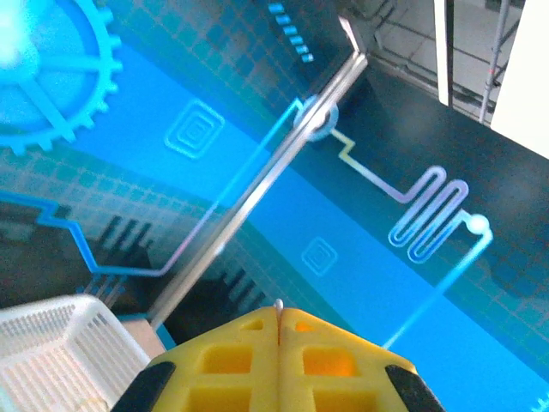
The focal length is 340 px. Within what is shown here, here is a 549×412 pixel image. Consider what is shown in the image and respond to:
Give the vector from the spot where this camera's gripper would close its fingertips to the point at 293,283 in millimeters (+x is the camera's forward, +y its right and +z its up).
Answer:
(748, 47, -162)

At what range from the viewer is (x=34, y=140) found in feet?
1.65

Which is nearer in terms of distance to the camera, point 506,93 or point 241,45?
point 241,45

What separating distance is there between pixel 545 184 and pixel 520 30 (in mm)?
1786

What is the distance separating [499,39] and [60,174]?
275.2cm

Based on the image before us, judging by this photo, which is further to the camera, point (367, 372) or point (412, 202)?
point (412, 202)

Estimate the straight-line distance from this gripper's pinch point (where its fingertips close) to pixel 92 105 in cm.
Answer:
55.7

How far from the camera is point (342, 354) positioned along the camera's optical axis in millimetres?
70

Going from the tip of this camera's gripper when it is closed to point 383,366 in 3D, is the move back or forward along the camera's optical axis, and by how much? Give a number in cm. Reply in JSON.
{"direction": "back", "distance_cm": 3.1}

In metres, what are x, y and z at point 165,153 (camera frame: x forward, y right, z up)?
(0.681, -0.221, 0.107)

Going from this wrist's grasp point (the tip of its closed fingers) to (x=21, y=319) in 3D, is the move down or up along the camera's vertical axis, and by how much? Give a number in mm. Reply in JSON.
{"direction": "down", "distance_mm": 171}

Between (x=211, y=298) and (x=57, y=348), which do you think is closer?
(x=57, y=348)

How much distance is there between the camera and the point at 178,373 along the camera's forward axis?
6.0cm

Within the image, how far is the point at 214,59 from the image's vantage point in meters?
0.62

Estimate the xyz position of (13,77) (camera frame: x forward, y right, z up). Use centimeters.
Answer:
(43.9, -34.7, 17.0)

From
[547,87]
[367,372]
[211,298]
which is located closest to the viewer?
[367,372]

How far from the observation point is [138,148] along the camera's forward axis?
24.87 inches

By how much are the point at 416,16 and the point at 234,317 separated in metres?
3.58

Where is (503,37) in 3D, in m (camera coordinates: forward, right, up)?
(2.229, 1.543, 1.134)

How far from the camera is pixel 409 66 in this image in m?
3.38

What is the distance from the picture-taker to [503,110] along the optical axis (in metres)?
2.54

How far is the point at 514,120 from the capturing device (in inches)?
100.72

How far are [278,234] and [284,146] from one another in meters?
0.24

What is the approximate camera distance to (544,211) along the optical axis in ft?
2.07

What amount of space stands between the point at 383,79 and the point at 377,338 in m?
0.62

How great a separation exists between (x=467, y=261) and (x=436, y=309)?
0.12 m

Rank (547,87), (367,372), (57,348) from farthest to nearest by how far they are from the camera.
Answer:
(547,87)
(57,348)
(367,372)
